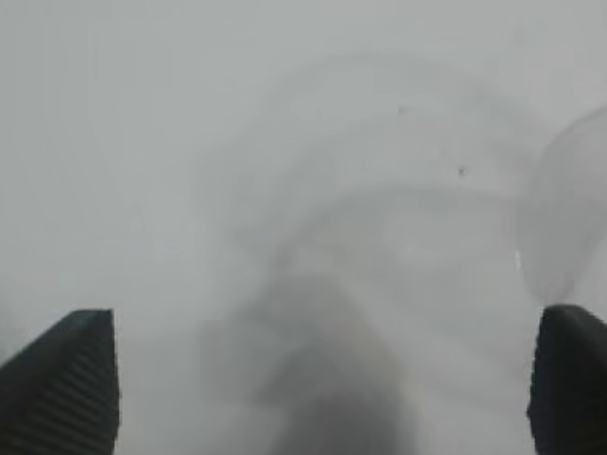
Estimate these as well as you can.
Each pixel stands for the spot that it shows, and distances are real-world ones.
The segment joining point (207, 211) and point (68, 141) has a length of 0.039 m.
The segment joining point (247, 104) and point (198, 187) has a length of 0.027 m.
The segment joining point (305, 292) and point (195, 342) has a length of 0.024 m.
Looking through the camera, point (68, 141) is about 0.188 m away.
Between point (195, 342) and point (247, 104), the one that comes first in depth is point (195, 342).
Measured from the camera, point (588, 38) sits behind point (207, 211) by 0.030 m.
